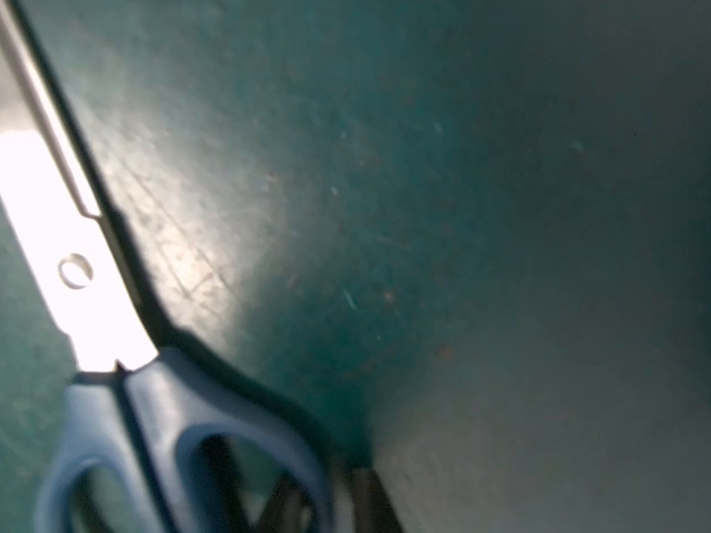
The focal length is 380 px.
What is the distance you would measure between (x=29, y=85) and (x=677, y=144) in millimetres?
125

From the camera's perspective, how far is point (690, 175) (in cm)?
8.7

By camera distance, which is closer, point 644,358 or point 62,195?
point 62,195

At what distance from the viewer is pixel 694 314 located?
95mm

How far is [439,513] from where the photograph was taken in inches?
3.99

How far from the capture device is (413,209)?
8.2 centimetres

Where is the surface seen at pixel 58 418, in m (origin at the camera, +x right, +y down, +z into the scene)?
(-0.071, 0.034, 0.083)

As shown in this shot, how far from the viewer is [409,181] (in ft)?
0.26

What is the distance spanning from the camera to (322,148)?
0.08 m

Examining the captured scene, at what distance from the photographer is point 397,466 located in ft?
0.32

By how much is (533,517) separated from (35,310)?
0.13 m

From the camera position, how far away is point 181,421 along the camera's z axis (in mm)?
78

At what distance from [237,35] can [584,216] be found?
3.03 inches

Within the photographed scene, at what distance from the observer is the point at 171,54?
6.9 cm

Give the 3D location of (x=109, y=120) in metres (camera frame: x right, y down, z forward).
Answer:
(-0.048, -0.026, 0.070)

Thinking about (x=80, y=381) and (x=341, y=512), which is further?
(x=341, y=512)

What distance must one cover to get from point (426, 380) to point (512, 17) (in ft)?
0.23

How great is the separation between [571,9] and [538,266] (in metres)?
0.04

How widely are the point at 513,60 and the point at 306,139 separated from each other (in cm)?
4.1

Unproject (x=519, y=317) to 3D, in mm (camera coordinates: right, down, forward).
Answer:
(36, 11, 90)
